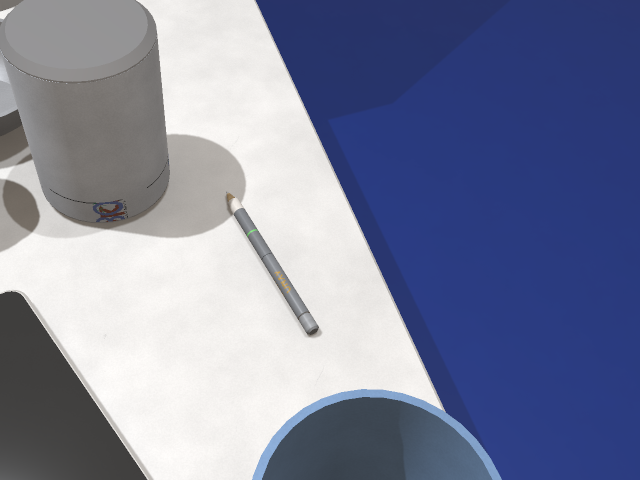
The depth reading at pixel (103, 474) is 12.7 inches.
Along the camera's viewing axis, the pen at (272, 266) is 15.9 inches out.
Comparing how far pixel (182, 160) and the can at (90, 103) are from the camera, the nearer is the can at (90, 103).
